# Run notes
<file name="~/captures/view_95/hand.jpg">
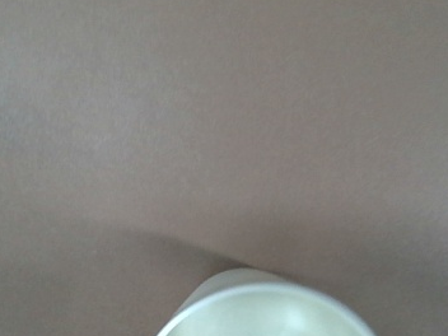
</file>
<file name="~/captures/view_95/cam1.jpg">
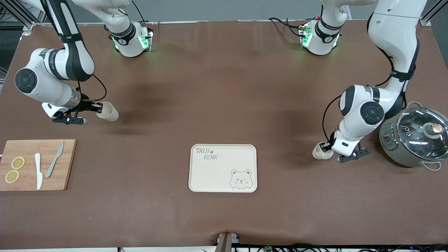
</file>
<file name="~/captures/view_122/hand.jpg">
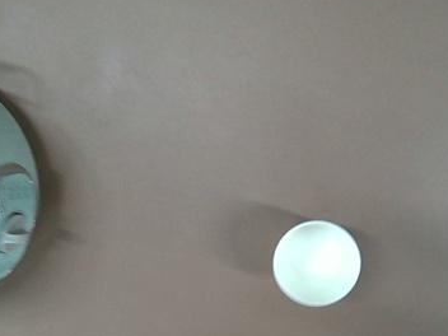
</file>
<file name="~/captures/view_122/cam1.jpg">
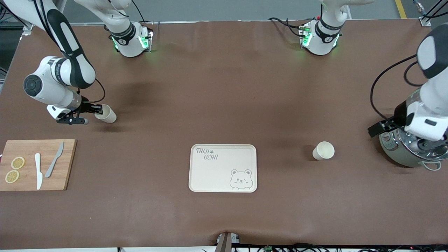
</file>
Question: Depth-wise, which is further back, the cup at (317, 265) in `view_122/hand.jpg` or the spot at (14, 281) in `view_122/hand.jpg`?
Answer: the spot at (14, 281) in `view_122/hand.jpg`

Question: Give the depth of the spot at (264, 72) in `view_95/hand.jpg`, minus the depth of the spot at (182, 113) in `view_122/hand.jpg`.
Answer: -0.307 m

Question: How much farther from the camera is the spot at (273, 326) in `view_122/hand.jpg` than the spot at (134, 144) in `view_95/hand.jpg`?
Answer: 0.304 m

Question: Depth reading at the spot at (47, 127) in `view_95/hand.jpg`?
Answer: 0.223 m

